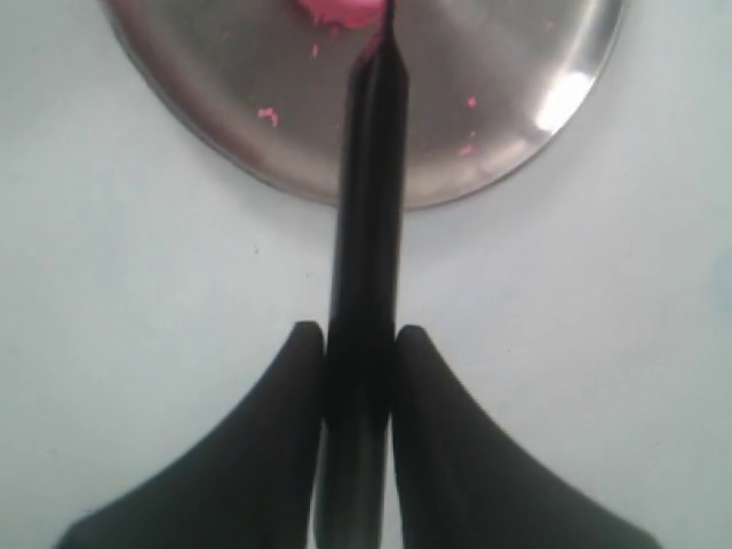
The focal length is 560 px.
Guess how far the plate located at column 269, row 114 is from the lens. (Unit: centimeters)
Around 28.5cm.
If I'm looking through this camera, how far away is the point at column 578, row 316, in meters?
Around 0.360m.
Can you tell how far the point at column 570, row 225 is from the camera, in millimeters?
Around 349mm.
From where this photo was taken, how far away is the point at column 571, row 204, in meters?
Around 0.347m.
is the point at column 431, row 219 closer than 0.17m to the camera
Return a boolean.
False
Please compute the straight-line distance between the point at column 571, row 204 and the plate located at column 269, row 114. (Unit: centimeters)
Around 18.9cm.
